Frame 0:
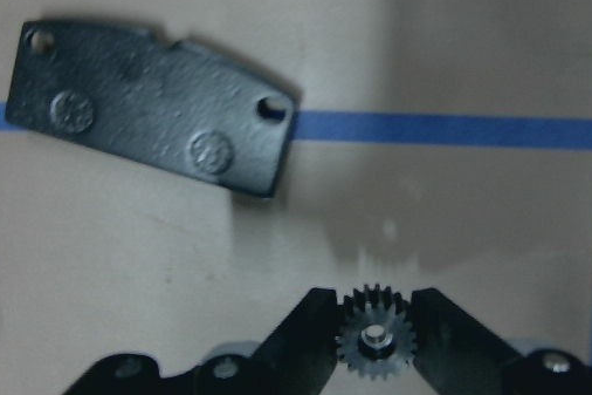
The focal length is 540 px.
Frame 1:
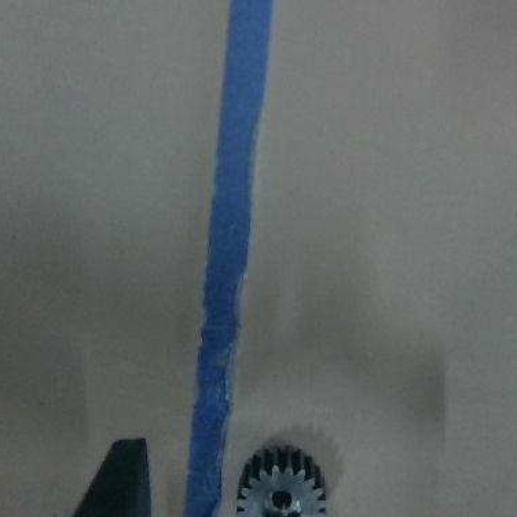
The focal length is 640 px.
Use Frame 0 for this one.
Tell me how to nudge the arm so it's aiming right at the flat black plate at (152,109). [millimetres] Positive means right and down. (-67, -59)
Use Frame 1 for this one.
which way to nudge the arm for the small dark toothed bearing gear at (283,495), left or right left
